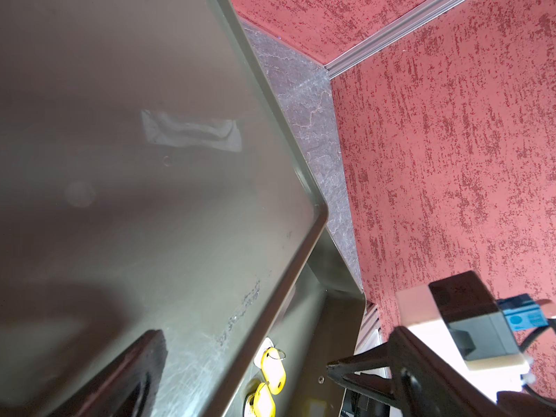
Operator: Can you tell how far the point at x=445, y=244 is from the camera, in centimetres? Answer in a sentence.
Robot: Relative to the camera, the point at x=445, y=244 sits at a depth of 62.6 cm.
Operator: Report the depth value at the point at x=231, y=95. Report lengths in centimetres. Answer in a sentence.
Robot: The range from the camera to the point at x=231, y=95 is 15.8 cm.
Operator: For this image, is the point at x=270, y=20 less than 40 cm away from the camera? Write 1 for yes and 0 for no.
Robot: 0
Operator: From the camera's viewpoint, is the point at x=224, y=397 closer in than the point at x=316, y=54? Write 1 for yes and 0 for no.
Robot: 1
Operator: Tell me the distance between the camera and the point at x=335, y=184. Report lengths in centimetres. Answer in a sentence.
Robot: Measured from the camera, the point at x=335, y=184 is 67.7 cm away.
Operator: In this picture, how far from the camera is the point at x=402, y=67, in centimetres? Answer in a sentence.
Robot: Seen from the camera, the point at x=402, y=67 lies at a depth of 64.4 cm.
